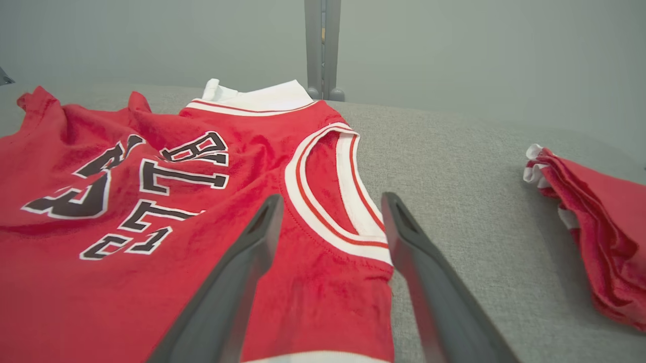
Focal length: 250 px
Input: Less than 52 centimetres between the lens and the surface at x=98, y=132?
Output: Yes
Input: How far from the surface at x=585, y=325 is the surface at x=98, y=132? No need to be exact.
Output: 43 centimetres
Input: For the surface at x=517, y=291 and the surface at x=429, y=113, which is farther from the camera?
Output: The surface at x=429, y=113
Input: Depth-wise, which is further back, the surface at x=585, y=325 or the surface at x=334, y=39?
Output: The surface at x=334, y=39
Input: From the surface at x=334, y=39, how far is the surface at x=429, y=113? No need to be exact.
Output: 34 centimetres
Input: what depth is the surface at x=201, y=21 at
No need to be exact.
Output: 56 centimetres
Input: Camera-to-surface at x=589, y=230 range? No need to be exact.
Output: 15 centimetres
